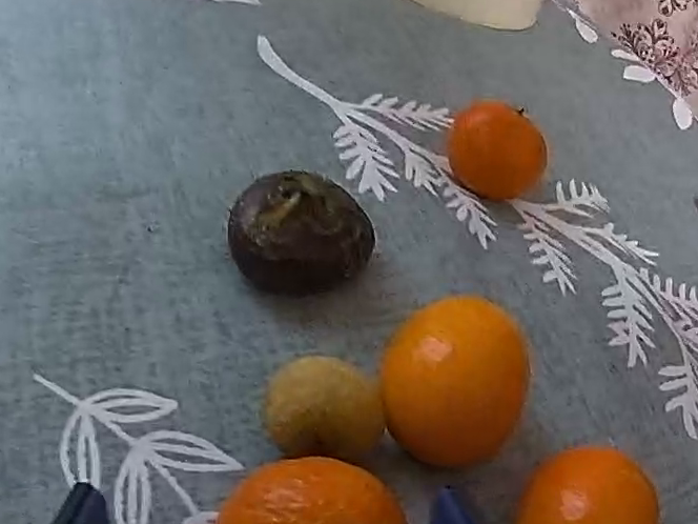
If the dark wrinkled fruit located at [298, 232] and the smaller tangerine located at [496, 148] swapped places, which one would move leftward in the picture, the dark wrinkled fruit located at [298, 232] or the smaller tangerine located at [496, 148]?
the smaller tangerine
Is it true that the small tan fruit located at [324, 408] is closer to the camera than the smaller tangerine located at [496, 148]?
yes
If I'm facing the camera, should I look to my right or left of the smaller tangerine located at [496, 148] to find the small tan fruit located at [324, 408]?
right
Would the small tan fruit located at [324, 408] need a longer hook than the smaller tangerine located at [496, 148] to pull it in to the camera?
no
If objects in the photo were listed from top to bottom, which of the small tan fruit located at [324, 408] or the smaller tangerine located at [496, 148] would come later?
the small tan fruit
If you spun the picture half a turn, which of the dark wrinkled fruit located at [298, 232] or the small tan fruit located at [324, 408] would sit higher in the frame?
the small tan fruit
